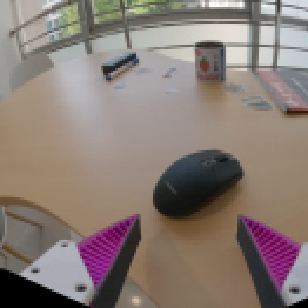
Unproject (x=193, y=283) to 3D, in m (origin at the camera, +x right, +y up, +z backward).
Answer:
(0.032, -0.121, -0.162)

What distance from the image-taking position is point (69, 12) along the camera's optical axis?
58.98 inches

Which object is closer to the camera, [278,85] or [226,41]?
[278,85]

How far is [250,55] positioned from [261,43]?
0.527 ft

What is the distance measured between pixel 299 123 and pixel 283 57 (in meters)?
1.684

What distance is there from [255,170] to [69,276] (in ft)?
0.784

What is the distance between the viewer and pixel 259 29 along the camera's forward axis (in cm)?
134.4

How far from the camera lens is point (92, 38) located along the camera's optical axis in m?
1.649

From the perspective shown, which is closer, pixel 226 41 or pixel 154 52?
pixel 154 52

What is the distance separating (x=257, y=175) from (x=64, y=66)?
896 millimetres

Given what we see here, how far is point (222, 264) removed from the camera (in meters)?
0.169

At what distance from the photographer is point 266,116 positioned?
31.4cm

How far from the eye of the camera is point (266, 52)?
4.817 ft

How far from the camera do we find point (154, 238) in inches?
8.06

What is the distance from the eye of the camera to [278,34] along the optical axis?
1288 millimetres

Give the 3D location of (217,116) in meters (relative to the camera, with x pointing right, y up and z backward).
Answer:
(0.108, 0.065, -0.338)

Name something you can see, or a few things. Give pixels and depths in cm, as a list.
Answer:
- small cup-like container (210, 59): 40.0 cm
- black computer mouse (196, 179): 21.0 cm
- light wooden round table (90, 140): 35.4 cm
- magazine (302, 90): 35.1 cm

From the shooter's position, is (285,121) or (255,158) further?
(285,121)
